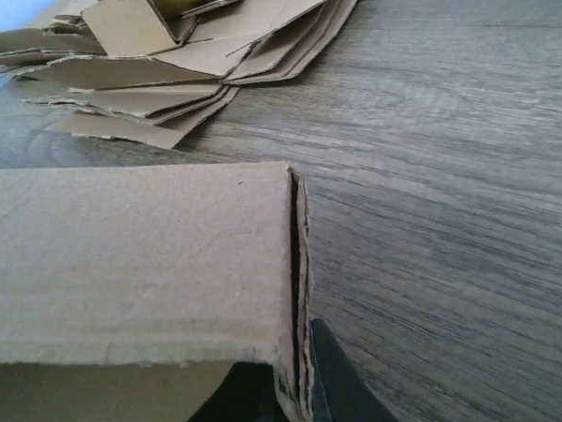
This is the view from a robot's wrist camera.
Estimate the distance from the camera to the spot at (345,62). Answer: 24.2cm.
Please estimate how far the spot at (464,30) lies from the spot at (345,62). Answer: 7.3cm.
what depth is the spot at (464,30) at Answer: 21.5cm.
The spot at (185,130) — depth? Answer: 24.1cm.
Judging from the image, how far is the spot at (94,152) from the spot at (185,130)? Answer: 11.0cm.
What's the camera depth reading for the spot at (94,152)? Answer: 30.2cm.
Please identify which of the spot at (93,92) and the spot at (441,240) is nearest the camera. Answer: The spot at (441,240).
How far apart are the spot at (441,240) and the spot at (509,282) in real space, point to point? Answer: 2.8cm.
